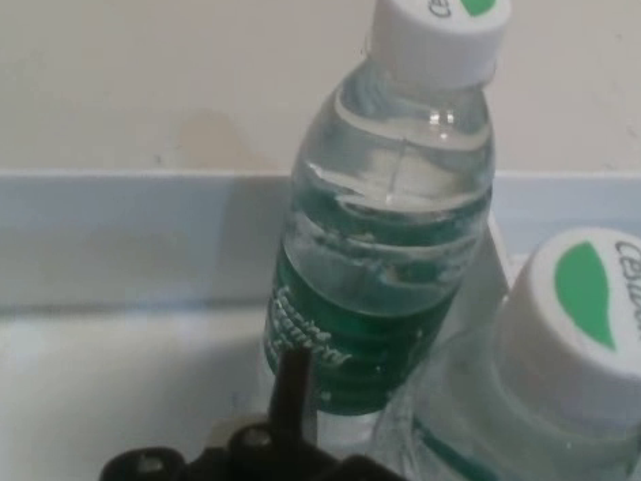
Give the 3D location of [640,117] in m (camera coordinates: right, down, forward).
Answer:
(0.190, -0.073, 0.486)

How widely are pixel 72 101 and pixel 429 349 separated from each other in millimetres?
244

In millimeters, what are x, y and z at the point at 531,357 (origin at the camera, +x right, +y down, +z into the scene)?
(37, 20, 143)

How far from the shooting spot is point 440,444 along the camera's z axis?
17.3cm

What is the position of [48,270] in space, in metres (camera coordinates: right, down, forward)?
(-0.103, 0.011, 0.318)

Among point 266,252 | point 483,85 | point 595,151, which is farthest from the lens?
point 595,151

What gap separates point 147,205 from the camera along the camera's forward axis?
29.9 centimetres

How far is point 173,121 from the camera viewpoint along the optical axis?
426mm

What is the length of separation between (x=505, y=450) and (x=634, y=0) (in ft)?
1.634

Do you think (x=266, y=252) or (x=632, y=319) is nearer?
(x=632, y=319)

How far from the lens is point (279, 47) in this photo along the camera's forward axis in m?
0.479

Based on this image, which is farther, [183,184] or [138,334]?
[138,334]

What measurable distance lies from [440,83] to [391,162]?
2.6cm

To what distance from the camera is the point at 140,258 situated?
320 millimetres

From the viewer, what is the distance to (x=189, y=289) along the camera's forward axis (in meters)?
0.339

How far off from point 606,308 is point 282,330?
15.1 centimetres

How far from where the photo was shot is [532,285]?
141 millimetres

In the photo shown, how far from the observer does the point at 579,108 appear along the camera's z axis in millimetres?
483

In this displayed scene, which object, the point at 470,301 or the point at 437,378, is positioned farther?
the point at 470,301

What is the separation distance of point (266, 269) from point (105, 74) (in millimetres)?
172

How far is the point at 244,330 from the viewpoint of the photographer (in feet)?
1.126

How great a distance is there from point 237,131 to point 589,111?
0.211 meters

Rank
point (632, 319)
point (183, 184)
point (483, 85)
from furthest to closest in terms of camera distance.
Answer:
1. point (183, 184)
2. point (483, 85)
3. point (632, 319)
